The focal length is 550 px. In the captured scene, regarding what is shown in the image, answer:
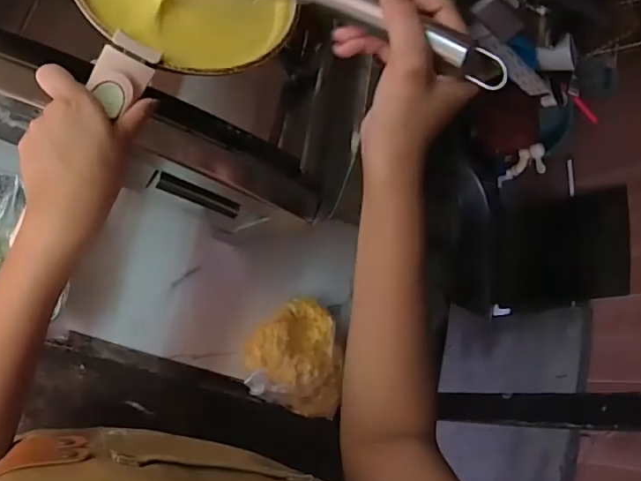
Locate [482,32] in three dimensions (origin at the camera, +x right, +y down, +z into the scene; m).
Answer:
(0.290, -0.327, 0.821)

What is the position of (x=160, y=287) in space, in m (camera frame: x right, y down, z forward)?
(-0.163, 0.048, 0.535)

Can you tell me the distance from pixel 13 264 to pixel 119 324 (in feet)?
0.76

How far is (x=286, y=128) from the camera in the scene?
0.59m

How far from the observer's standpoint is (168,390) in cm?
52.4

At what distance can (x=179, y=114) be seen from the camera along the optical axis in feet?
1.45

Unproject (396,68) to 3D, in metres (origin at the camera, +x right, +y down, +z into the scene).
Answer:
(0.047, -0.091, 0.288)

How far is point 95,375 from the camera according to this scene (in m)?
0.49

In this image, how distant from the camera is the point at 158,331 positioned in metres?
0.53

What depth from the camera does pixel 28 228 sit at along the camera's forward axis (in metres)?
0.30

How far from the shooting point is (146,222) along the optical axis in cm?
53.5

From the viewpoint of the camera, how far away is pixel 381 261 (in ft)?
1.15

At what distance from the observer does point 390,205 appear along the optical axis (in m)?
0.33
